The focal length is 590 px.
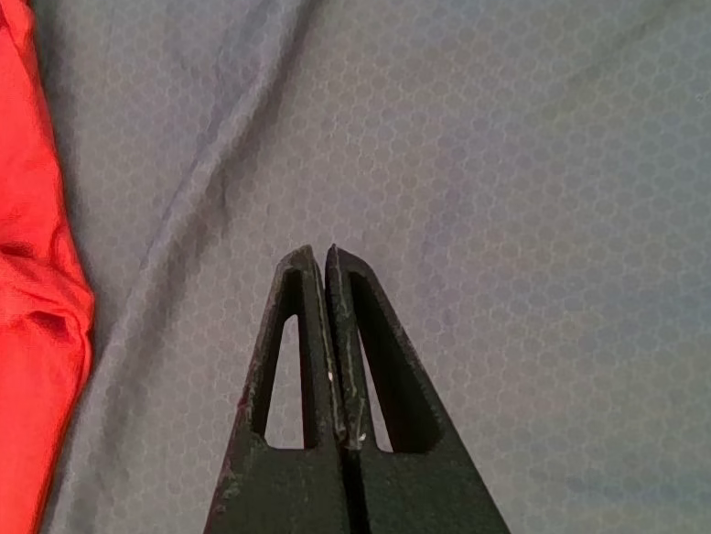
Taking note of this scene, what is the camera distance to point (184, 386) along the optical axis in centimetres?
25.7

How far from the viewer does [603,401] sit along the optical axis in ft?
0.796

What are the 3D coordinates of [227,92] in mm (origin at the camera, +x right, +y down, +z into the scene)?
(-58, -79, 262)

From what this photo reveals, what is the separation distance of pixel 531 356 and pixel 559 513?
2.40 inches

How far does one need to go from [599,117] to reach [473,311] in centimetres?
9.3

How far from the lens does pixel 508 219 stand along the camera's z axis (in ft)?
0.829

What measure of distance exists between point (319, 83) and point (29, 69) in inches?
5.42

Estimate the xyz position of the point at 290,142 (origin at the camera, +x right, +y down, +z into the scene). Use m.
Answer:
(-0.030, -0.055, 0.261)

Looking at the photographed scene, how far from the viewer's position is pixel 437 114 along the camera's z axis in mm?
258

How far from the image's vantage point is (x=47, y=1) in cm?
28.1

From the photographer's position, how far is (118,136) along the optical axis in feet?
0.887

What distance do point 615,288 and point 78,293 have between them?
0.226 metres

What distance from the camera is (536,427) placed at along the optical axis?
244 mm

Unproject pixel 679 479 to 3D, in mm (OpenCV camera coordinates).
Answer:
(120, 80, 238)

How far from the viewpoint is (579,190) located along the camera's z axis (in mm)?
251

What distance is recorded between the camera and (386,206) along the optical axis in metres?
0.257

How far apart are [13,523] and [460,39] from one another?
0.974 ft

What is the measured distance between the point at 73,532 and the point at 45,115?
19.5 cm
